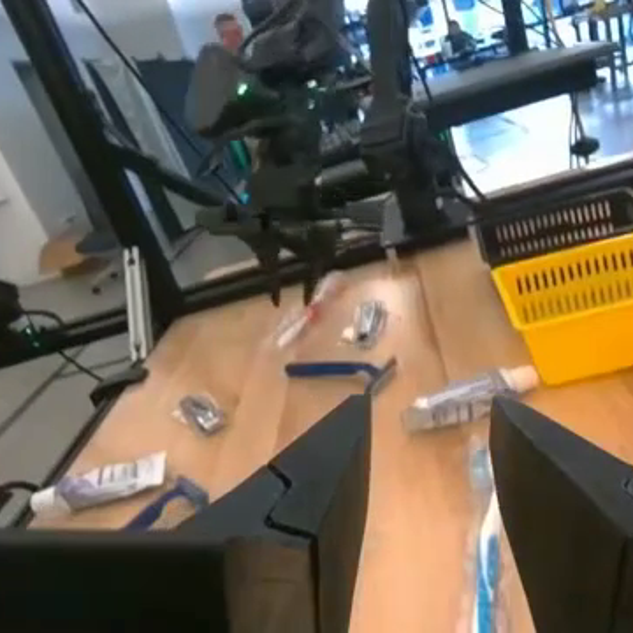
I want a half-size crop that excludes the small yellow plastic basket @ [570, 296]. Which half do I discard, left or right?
Right.

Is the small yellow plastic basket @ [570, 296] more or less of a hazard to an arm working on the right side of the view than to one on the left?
More.

